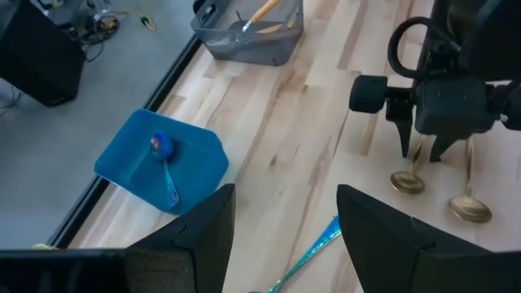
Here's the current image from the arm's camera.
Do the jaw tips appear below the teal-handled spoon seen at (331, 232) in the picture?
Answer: no
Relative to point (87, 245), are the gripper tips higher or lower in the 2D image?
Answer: higher
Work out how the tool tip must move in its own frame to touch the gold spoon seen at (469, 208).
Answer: 21.6 centimetres right, 10.5 centimetres down, 15.2 centimetres forward
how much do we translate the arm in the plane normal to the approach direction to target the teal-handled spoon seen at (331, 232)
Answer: 7.5 centimetres right, 15.6 centimetres down
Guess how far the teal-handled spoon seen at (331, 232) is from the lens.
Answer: about 33.0 centimetres
